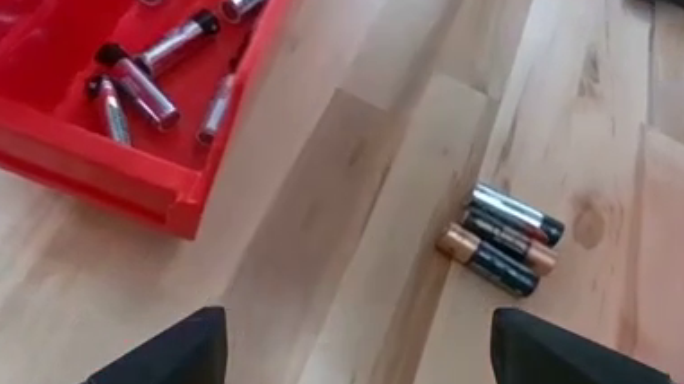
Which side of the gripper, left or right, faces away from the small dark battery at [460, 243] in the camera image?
left

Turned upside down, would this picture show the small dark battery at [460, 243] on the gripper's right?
no

